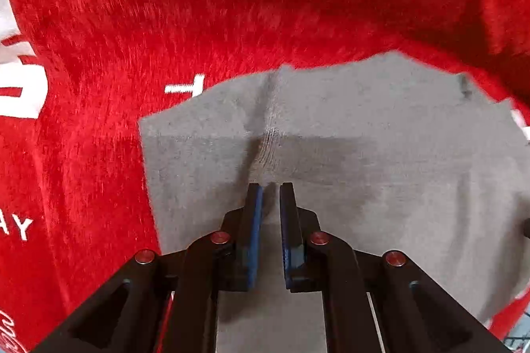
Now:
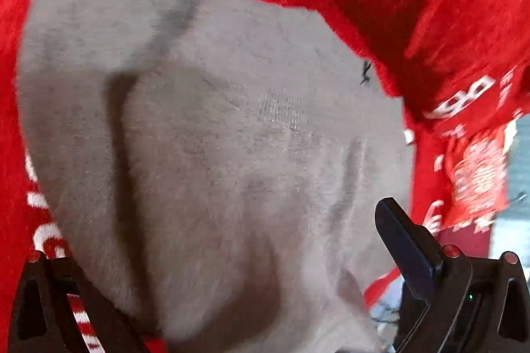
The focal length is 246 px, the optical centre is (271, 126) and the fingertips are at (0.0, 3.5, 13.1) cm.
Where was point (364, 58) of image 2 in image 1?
[459, 74]
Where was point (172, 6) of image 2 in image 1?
[256, 102]
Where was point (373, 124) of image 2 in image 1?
[481, 145]
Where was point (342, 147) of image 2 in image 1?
[449, 185]
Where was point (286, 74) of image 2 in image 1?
[378, 126]
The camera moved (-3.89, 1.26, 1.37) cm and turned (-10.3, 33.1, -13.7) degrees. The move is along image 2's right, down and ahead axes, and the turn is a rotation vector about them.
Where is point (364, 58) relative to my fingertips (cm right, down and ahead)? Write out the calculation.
Match in image 1: (459, 74)
Lens distortion: too large to triangulate
Estimated depth ~ 29.9 cm
Right of the camera ~ 12.3 cm
Down from the camera ~ -9.0 cm
From the fingertips = (right, down, depth) - fingertips = (12.3, -9.0, 29.9) - (0.0, 3.5, 13.1) = (12.3, -12.5, 16.8) cm
Between the fingers? no
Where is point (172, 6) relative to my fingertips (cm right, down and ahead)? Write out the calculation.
Match in image 1: (256, 102)
Lens distortion: too large to triangulate
Estimated depth ~ 13.2 cm
Right of the camera ~ -6.2 cm
Down from the camera ~ -7.6 cm
From the fingertips = (right, down, depth) - fingertips = (-6.2, -7.6, 13.2) - (0.0, 3.5, 13.1) = (-6.2, -11.1, 0.1) cm
Between the fingers? no
